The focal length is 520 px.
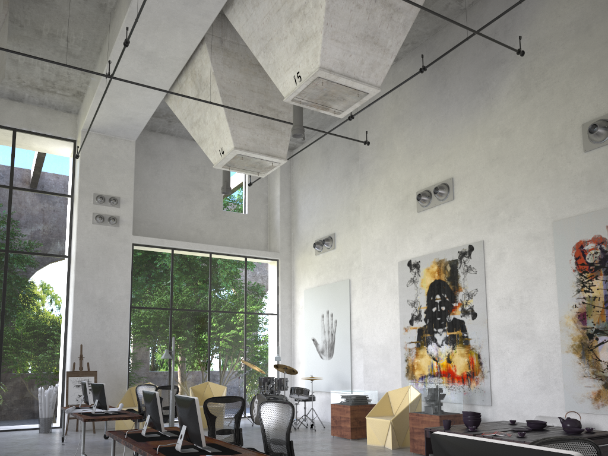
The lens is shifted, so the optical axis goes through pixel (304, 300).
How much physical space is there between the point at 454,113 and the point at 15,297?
2398cm

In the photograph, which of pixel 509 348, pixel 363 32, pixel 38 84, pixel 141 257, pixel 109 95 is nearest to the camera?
pixel 363 32

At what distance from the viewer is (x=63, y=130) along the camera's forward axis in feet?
47.1

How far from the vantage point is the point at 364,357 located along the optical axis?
1253 cm

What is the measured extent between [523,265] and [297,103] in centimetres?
472

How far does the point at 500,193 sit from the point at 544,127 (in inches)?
49.9

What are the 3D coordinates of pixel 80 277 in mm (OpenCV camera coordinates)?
(-5748, -591, 13410)

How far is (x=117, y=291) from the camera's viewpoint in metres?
13.8

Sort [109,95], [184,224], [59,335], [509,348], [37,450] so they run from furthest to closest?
[59,335] → [184,224] → [109,95] → [37,450] → [509,348]

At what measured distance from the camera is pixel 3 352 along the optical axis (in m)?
23.7

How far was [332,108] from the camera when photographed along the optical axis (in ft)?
29.2

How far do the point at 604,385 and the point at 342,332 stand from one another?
7.32 metres

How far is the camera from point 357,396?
26986mm

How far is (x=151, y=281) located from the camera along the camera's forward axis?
3256 cm

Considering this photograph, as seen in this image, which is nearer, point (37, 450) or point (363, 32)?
point (363, 32)

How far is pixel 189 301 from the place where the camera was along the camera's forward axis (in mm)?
31624

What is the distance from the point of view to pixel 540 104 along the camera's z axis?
28.9 feet

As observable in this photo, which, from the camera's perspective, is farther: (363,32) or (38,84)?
(38,84)

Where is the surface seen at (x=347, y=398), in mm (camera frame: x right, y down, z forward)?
(2191, 4928, 26184)

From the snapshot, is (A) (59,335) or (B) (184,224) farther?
(A) (59,335)

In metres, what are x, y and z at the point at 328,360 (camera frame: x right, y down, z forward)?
(0.67, 1.68, 14.61)

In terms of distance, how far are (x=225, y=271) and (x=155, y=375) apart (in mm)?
8278

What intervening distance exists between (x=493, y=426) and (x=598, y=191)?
4034 mm
